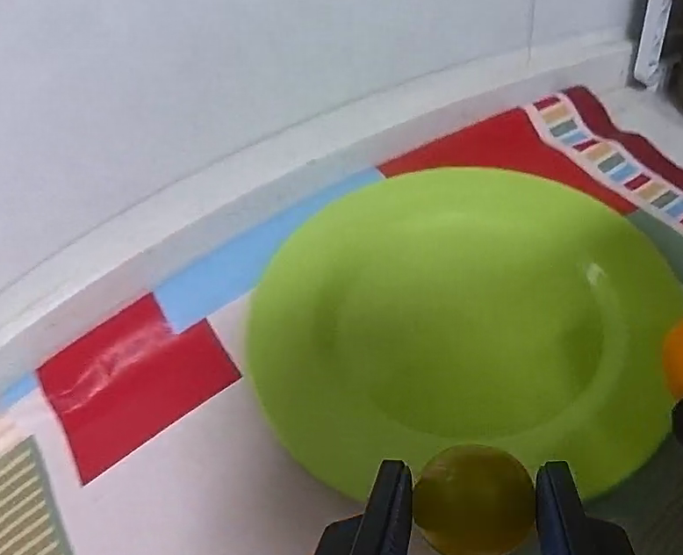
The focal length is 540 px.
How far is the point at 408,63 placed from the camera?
0.33 metres

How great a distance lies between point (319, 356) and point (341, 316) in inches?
1.11

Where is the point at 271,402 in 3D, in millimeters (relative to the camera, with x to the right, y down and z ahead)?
(-32, 53, 231)

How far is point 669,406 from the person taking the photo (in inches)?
7.60

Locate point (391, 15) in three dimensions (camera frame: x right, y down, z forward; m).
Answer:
(0.022, -0.158, 0.299)

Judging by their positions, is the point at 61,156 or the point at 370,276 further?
the point at 370,276

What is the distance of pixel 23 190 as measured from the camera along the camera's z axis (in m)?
0.24

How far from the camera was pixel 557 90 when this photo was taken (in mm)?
386

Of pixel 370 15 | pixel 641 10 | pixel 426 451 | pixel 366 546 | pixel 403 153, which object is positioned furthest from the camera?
pixel 641 10

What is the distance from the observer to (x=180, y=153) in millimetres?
281

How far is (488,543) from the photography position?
109 millimetres

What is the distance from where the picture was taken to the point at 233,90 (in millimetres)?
278

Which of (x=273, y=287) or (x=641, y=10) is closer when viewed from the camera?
(x=273, y=287)

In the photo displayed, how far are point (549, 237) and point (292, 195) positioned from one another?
0.15 meters

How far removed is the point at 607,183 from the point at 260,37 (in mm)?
241

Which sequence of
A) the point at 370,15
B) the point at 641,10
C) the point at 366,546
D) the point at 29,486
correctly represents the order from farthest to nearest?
the point at 641,10
the point at 370,15
the point at 29,486
the point at 366,546

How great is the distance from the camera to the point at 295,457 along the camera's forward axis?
23.0 centimetres

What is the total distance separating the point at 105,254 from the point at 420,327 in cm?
17.6

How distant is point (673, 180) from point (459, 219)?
17.0cm

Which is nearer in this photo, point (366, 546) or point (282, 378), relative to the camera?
point (366, 546)

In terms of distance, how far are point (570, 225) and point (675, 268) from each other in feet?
0.23

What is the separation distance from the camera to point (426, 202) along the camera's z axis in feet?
1.03

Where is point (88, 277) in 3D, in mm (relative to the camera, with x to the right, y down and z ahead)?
(-141, -4, 275)
